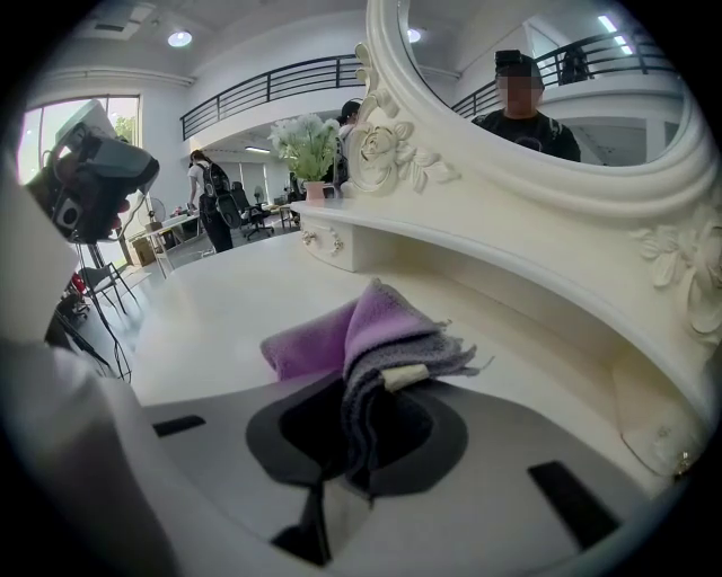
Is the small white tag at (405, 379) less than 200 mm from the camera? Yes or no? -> yes
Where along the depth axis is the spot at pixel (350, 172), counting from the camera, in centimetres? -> 31.0 cm
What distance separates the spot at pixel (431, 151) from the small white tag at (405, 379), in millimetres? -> 272 mm
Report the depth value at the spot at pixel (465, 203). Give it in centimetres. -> 18.8 cm
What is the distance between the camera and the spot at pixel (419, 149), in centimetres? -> 20.3 cm
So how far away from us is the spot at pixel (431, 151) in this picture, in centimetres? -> 19.1 cm
